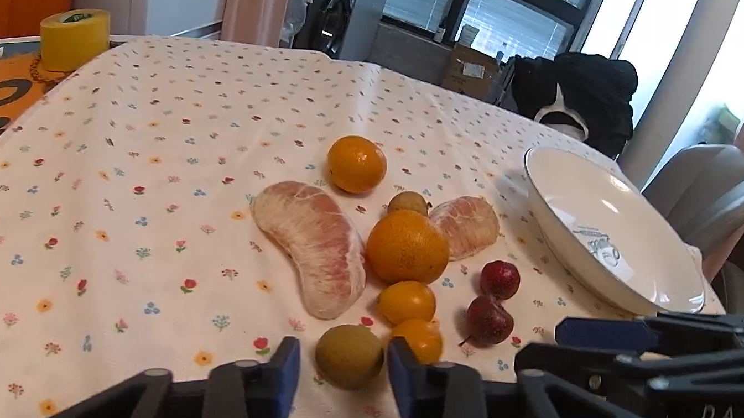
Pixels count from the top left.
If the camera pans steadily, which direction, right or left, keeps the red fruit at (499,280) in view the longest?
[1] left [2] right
[2]
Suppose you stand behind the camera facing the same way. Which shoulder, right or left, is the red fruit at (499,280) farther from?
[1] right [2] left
[2]
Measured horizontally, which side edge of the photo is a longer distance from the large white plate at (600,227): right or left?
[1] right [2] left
[2]
